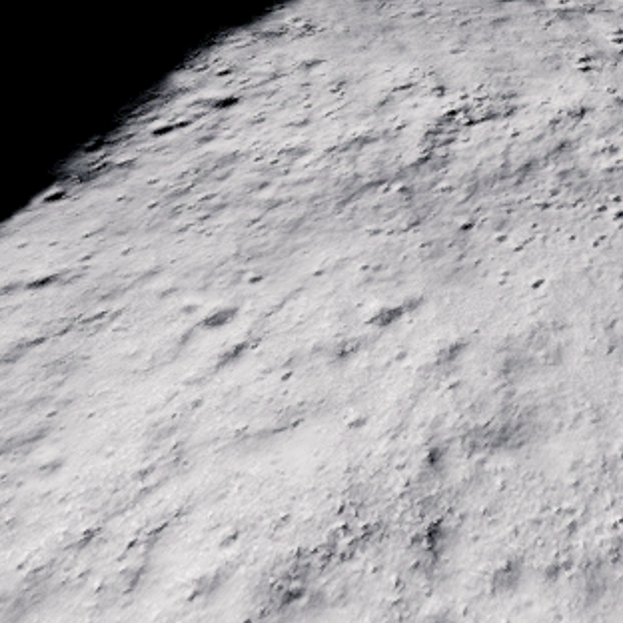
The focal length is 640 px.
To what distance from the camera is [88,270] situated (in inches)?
555

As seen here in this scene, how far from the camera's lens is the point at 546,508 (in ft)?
33.8

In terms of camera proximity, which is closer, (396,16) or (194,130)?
(194,130)

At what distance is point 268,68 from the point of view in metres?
20.5

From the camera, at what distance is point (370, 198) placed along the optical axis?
16.0m

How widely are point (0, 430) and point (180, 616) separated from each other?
4548 mm

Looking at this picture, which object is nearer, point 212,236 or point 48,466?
point 48,466

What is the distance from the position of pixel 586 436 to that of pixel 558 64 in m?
15.9

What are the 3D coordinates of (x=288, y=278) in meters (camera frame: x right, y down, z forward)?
(-0.51, -0.79, 14.02)

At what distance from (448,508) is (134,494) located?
489cm

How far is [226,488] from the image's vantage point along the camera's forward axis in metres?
10.6

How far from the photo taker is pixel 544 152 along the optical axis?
57.6 feet

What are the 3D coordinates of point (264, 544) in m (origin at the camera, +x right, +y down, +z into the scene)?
(-0.70, 3.34, 9.97)

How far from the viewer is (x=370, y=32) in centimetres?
2272

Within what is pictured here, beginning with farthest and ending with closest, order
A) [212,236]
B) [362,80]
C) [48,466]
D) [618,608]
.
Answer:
[362,80] > [212,236] > [48,466] > [618,608]

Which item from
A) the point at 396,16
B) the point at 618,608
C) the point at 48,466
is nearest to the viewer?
the point at 618,608

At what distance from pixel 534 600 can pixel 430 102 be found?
1453 cm

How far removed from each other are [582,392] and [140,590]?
26.2 feet

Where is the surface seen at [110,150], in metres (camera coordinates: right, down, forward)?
(-5.52, -4.47, 17.09)

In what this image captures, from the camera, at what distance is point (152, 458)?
10968 millimetres

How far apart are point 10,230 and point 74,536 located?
789 centimetres

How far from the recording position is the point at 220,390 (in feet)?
39.2

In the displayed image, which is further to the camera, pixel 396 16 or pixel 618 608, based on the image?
pixel 396 16
